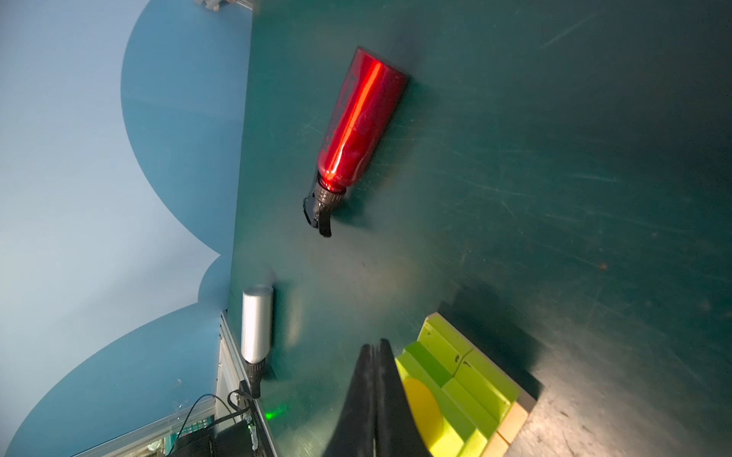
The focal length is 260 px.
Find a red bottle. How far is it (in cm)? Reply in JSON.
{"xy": [374, 83], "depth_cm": 19.7}
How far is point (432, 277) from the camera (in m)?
0.20
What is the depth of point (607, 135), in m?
0.13
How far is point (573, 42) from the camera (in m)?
0.14
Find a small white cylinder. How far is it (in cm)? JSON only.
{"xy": [257, 296], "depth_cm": 41.0}
